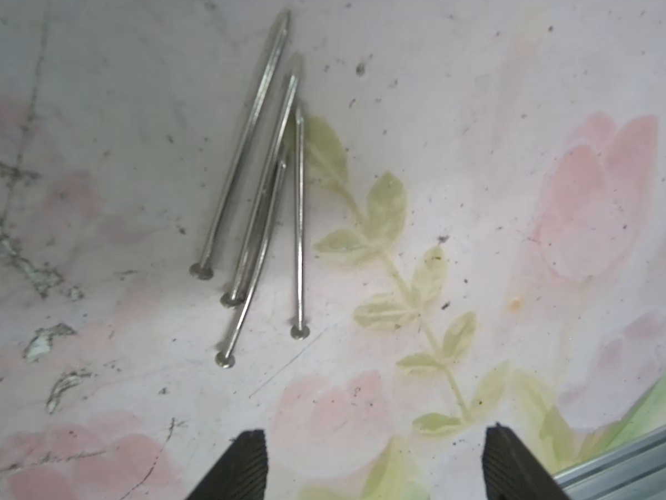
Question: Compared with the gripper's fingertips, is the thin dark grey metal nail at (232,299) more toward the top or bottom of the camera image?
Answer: top

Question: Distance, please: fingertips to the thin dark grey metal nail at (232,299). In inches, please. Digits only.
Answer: 2.5

